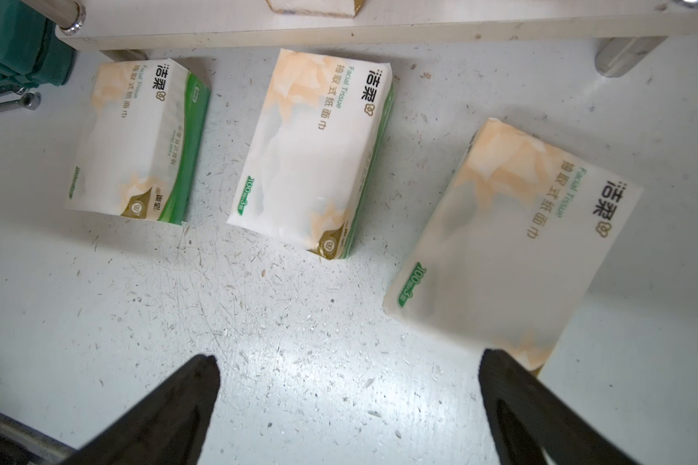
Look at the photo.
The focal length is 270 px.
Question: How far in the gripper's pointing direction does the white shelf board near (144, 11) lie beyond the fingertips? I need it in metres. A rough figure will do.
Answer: About 0.22 m.

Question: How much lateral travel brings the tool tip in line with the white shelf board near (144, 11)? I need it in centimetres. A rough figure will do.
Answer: My estimate is 17 cm to the left.

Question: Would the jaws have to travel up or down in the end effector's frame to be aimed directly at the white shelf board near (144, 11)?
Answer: Move the gripper up.

